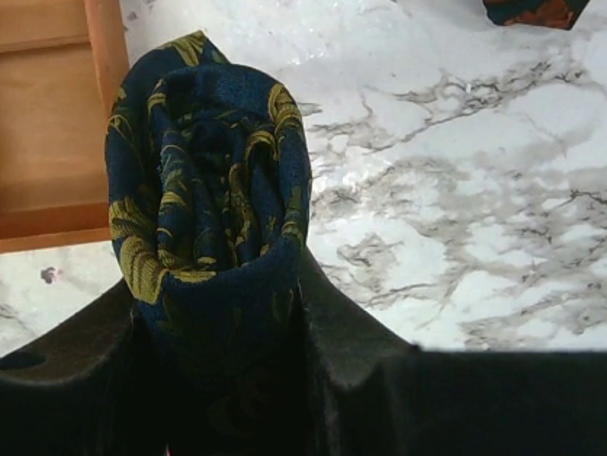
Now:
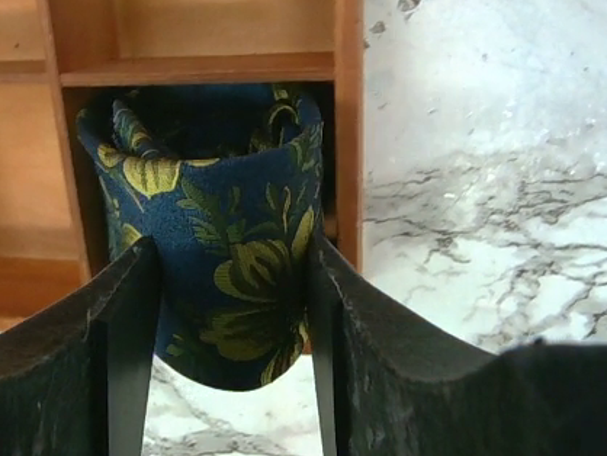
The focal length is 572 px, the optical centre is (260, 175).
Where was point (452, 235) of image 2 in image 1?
hidden
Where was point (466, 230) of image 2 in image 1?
hidden
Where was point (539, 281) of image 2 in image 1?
hidden
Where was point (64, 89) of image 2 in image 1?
out of view
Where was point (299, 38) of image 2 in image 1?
[77, 27]
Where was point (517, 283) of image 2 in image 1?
hidden
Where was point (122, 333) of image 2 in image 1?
on the gripper
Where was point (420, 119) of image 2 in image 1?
hidden
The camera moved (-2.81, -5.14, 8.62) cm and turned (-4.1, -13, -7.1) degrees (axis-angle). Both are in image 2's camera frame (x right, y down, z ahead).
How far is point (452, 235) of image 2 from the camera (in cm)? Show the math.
Same point in image 1: hidden, so can't triangulate
Estimated depth: about 20.9 cm
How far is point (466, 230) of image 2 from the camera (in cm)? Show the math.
Same point in image 1: hidden, so can't triangulate
Estimated depth: about 20.8 cm
